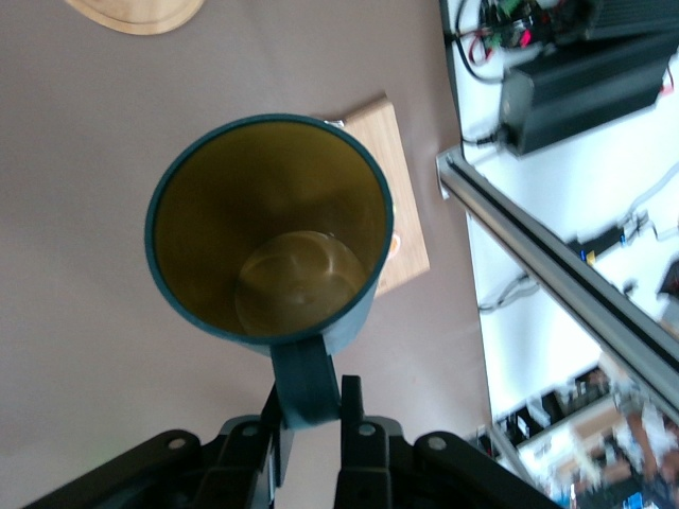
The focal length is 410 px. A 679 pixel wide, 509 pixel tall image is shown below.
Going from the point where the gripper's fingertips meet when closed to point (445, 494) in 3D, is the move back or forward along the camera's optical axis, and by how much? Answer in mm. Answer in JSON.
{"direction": "back", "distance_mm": 61}

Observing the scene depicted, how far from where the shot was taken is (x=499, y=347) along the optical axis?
109.3cm

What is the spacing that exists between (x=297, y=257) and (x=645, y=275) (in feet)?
4.204

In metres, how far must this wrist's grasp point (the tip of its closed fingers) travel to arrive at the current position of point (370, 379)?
0.811

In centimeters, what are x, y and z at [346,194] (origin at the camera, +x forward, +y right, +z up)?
(17.7, 0.1, 2.8)

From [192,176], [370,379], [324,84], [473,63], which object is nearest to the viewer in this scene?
[192,176]

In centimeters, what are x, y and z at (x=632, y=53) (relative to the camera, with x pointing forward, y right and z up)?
(53.7, 38.1, 27.0)

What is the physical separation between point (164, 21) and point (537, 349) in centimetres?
121.0

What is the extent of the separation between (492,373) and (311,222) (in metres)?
1.139

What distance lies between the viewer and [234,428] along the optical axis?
0.119m

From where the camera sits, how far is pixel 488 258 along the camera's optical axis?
0.804 meters

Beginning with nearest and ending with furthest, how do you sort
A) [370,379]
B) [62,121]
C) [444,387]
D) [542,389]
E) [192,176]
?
[192,176] < [62,121] < [370,379] < [444,387] < [542,389]

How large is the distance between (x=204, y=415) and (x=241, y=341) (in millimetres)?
764

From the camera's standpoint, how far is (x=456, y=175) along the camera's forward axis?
0.578m

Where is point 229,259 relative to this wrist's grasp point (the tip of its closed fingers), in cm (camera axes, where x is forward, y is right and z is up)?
(2.6, -4.2, 6.2)

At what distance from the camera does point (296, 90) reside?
18.09 inches

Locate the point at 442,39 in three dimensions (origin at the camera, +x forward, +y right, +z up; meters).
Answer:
(0.484, 0.118, 0.260)

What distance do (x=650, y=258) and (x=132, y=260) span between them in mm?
1234

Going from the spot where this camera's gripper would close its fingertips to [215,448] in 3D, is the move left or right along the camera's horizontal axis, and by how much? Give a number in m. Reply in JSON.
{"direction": "left", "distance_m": 0.026}

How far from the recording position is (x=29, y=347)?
0.548 meters

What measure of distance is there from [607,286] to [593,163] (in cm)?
43.8

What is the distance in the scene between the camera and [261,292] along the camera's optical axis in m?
0.206

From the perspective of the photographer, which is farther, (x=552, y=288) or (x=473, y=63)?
(x=473, y=63)

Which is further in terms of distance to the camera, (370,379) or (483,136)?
(370,379)

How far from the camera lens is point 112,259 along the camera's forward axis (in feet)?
1.673

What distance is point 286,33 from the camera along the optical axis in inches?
16.44

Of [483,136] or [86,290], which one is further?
[483,136]
